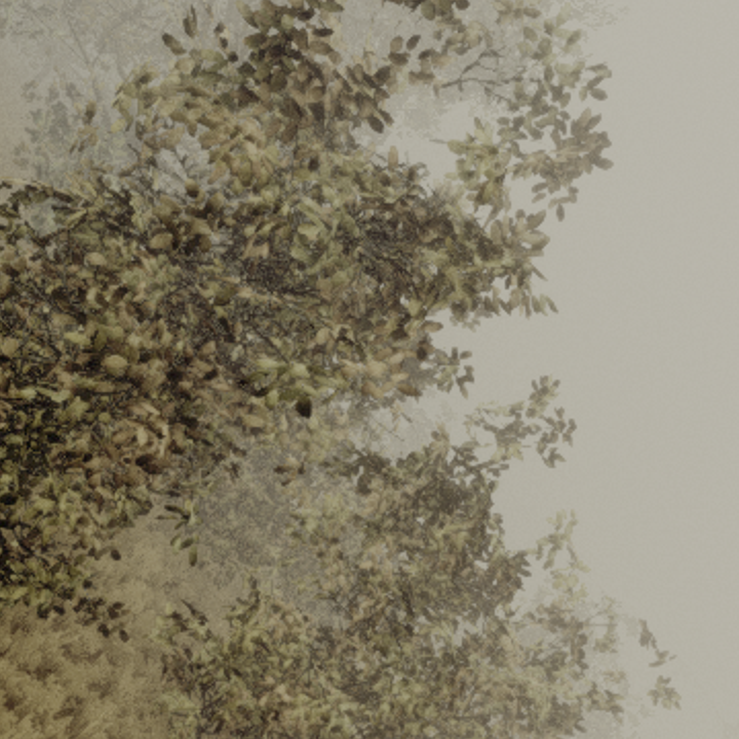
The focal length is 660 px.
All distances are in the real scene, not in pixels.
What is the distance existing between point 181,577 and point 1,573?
6686 mm

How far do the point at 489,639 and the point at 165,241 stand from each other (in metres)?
5.72

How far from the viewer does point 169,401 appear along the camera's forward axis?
5.45 meters

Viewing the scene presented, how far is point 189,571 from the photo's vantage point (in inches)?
458

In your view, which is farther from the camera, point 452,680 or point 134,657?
point 134,657

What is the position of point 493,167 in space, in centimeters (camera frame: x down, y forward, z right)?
(-122, 440, 74)

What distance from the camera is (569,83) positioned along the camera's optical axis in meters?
6.04

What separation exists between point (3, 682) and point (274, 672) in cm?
284

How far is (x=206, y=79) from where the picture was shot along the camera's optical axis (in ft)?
14.9

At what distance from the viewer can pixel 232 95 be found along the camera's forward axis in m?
4.59

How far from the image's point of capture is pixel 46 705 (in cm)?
603

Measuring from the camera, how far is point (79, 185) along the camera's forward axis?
601 cm

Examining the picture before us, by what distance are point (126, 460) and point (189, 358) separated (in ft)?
3.36

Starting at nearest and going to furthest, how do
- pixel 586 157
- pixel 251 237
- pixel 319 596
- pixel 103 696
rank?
pixel 251 237 → pixel 319 596 → pixel 586 157 → pixel 103 696

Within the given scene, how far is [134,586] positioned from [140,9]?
13.6 meters

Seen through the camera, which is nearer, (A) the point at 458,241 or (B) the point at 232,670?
(A) the point at 458,241

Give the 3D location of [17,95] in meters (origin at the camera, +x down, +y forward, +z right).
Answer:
(-11.77, 28.81, -15.46)

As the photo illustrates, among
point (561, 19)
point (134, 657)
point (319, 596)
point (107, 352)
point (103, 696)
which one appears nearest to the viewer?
point (107, 352)

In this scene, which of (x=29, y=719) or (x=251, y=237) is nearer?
(x=251, y=237)

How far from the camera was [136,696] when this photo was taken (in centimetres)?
779

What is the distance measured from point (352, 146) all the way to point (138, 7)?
12995 mm

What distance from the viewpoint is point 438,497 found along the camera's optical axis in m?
6.60

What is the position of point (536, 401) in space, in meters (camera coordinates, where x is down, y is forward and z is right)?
(0.37, 6.89, 1.65)
